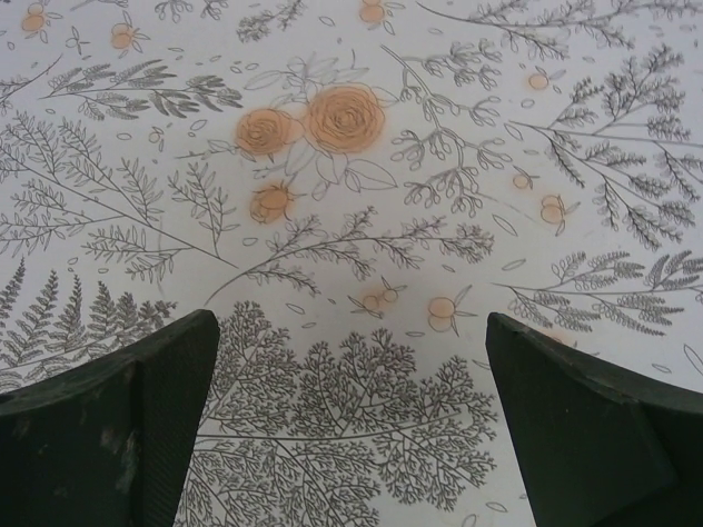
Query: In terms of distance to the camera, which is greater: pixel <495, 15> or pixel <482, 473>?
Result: pixel <495, 15>
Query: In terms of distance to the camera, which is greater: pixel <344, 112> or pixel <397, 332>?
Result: pixel <344, 112>
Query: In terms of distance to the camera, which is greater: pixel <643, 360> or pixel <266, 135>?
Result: pixel <266, 135>
